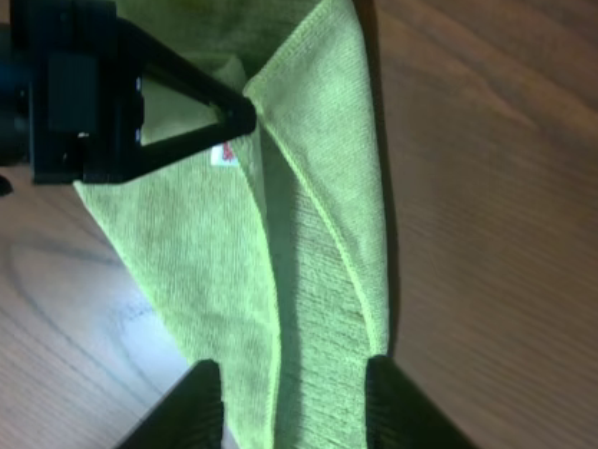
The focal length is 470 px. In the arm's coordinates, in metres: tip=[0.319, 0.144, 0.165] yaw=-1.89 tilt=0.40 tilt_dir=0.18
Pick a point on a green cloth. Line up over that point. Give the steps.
Green cloth: at (250, 240)
Going straight down, the gripper lands at: (346, 263)
Gap right in the image: about -0.057 m
Gap up in the image: about 0.011 m
Image right, in the arm's axes = (cos(yaw), sin(yaw)) = (cos(-1.89), sin(-1.89)) = (-0.314, -0.949)
Image up, in the arm's axes = (-sin(yaw), cos(yaw)) = (0.949, -0.314)
Move = gap right * image right + gap up * image up = -0.057 * (-0.314, -0.949) + 0.011 * (0.949, -0.314) = (0.028, 0.051) m
New position = tip + move = (0.319, 0.144) + (0.028, 0.051) = (0.347, 0.195) m
Length of the move = sqrt(0.028^2 + 0.051^2) = 0.058 m
Lined up before moving (within 0.02 m)? 0.058 >= 0.02, so no
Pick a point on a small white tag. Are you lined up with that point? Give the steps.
Small white tag: at (224, 158)
Going straight down, the gripper lands at: (346, 263)
Gap right in the image: about -0.071 m
Gap up in the image: about 0.058 m
Image right, in the arm's axes = (cos(yaw), sin(yaw)) = (cos(-1.89), sin(-1.89)) = (-0.314, -0.949)
Image up, in the arm's axes = (-sin(yaw), cos(yaw)) = (0.949, -0.314)
Move = gap right * image right + gap up * image up = -0.071 * (-0.314, -0.949) + 0.058 * (0.949, -0.314) = (0.077, 0.049) m
New position = tip + move = (0.319, 0.144) + (0.077, 0.049) = (0.396, 0.193) m
Length of the move = sqrt(0.077^2 + 0.049^2) = 0.091 m
Lined up (within 0.02 m)? 0.091 >= 0.02, so no
